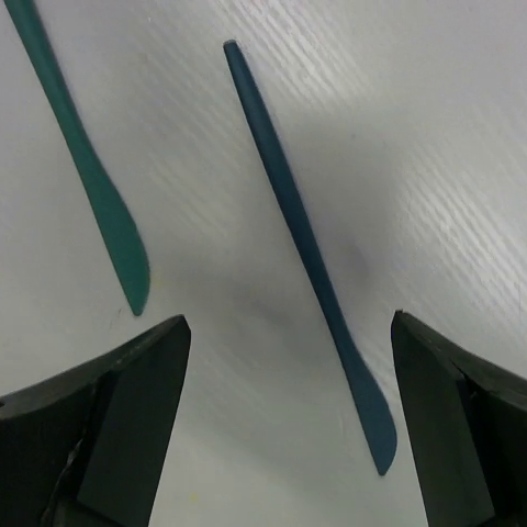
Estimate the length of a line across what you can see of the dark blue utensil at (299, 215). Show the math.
Real size ≈ 18.2 cm
Edge pixels: (234, 40), (392, 462)
Size in pixels = √((392 − 234)² + (462 − 40)²) = 451 px
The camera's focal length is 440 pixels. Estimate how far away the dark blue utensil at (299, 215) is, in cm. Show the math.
Distance = focal length × real size ÷ size in pixels = 440 × 18.2 ÷ 451 = 17.8 cm
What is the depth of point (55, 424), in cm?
7.0
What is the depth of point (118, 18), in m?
0.144
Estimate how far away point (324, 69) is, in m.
0.146
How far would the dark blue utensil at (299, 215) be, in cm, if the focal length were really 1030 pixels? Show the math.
Distance = focal length × real size ÷ size in pixels = 1030 × 18.2 ÷ 451 = 41.6 cm
